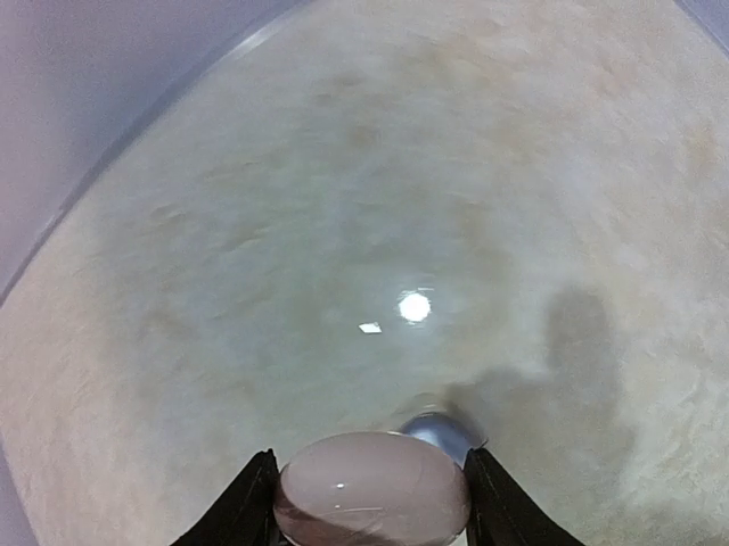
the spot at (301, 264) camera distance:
28.3 centimeters.
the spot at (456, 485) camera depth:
7.6 centimeters.
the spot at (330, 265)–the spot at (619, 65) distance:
27.4 centimeters.
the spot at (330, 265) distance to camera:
27.6 centimeters.
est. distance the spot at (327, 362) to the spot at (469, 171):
16.6 centimeters.
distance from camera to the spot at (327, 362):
26.8 centimeters.
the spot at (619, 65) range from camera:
22.6 centimeters.
